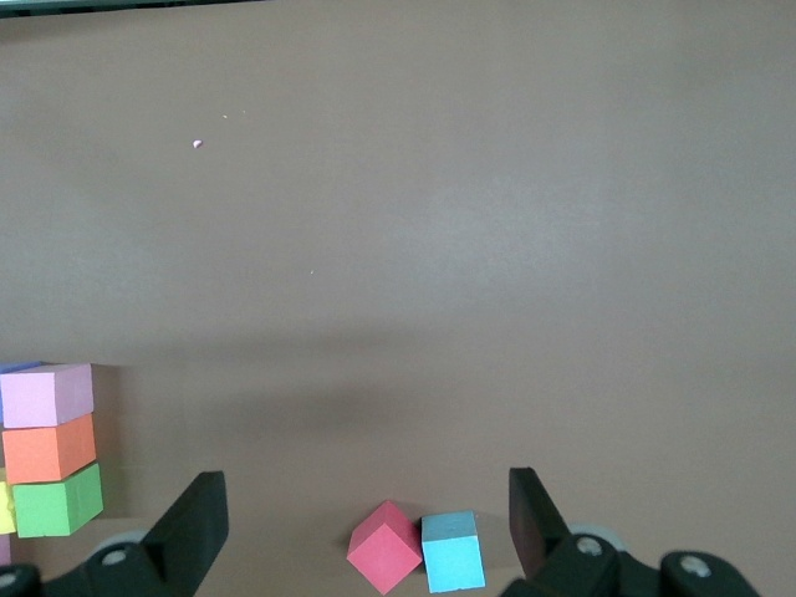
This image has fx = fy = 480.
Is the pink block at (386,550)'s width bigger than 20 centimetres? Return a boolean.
False
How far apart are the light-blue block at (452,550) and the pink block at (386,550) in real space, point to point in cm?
7.2 centimetres.
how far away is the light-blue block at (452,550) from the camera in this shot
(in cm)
52.1 centimetres.
